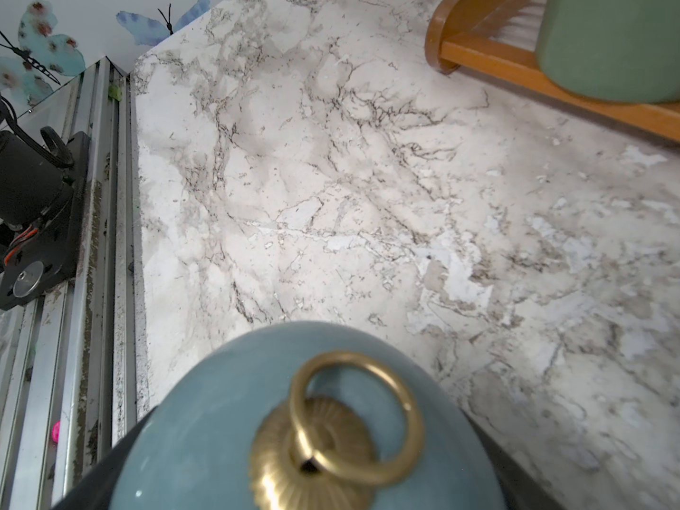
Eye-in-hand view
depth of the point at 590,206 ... 16.0 cm
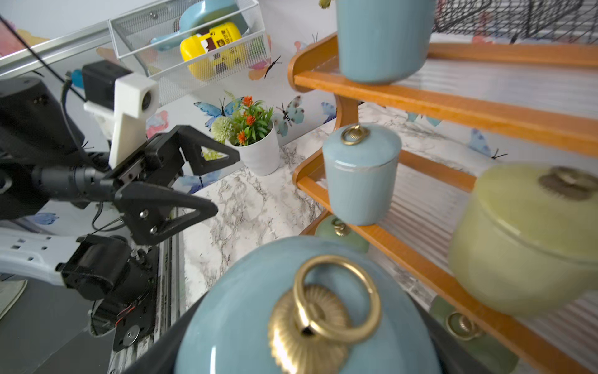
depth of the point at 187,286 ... 43.5 cm
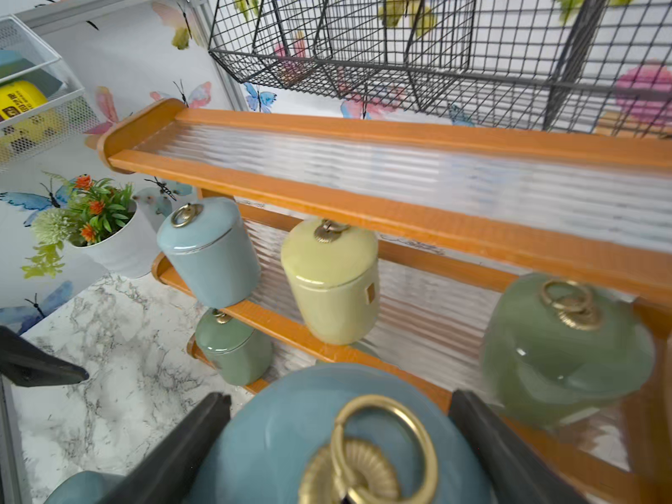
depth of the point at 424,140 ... 20.5 cm
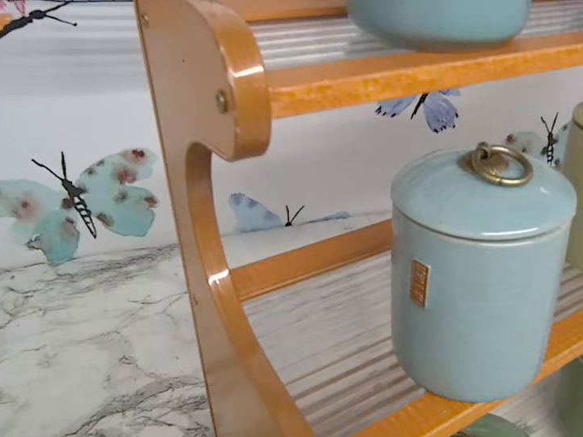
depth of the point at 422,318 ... 22.1 cm
